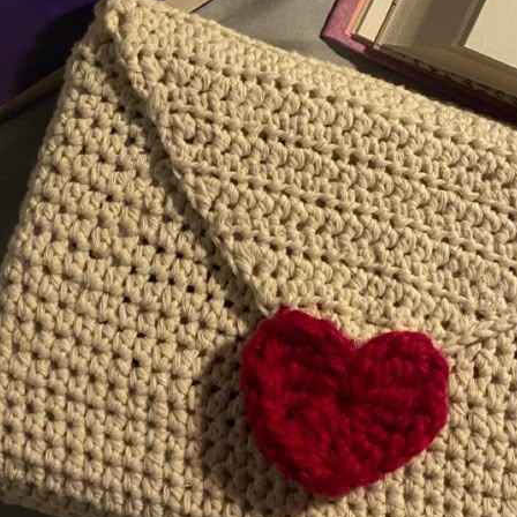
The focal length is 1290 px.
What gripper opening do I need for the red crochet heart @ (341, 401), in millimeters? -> ~68 millimeters.
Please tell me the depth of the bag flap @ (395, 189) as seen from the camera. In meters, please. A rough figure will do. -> ~0.45 meters.
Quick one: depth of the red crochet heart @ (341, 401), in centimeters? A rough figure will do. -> ~43 centimeters.
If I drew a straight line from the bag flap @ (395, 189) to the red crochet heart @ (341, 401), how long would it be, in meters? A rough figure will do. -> ~0.08 meters.
